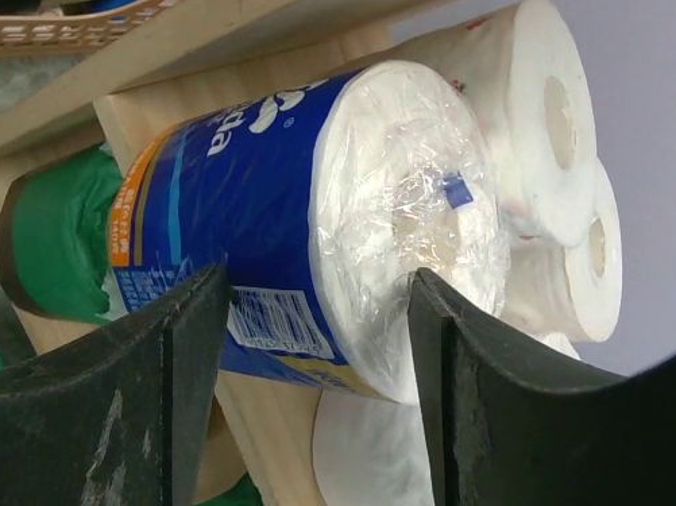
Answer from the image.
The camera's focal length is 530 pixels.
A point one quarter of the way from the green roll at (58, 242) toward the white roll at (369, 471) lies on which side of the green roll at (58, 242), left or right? Right.
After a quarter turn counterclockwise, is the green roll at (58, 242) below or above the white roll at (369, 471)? Below.
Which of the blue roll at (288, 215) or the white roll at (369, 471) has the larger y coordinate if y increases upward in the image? The blue roll.
